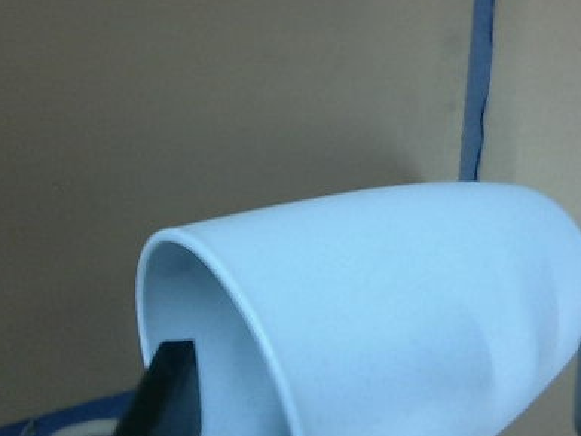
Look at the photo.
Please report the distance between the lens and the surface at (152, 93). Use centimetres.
Estimated at 17.1 centimetres.
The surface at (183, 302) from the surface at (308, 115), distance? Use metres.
roughly 0.062 metres
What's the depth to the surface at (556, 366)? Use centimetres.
The depth is 17.3 centimetres.
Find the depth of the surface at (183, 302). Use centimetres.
It's about 18.4 centimetres away.
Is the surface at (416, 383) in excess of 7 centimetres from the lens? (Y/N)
Y
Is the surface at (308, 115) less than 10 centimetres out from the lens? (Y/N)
N
